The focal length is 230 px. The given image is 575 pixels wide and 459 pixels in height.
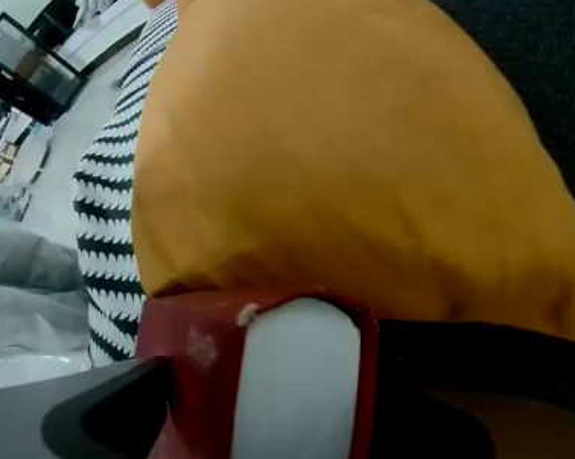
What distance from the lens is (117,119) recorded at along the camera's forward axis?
474mm

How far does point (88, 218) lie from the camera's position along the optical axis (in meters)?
0.333

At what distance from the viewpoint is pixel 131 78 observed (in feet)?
1.782

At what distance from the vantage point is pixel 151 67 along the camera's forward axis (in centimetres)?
51.5

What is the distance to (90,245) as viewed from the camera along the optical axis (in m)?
0.323

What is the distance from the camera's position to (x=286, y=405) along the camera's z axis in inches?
2.72

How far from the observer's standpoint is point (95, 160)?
374 mm

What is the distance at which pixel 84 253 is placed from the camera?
0.320m

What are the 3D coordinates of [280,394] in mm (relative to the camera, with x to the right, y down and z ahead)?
(-1, 58, 70)

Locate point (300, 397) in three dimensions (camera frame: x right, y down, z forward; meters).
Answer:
(0.006, 0.060, 0.071)

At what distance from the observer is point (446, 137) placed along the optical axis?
7.9 centimetres

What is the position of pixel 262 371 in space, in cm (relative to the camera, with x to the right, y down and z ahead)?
(-0.8, 4.9, 7.1)
